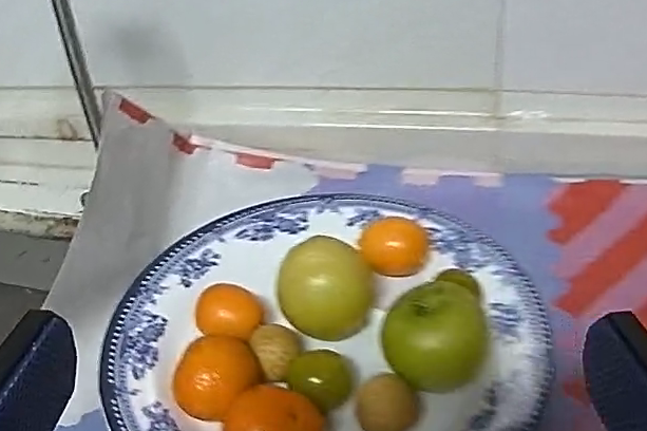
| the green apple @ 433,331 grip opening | 1.8in. |
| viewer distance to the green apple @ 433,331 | 10.2in. |
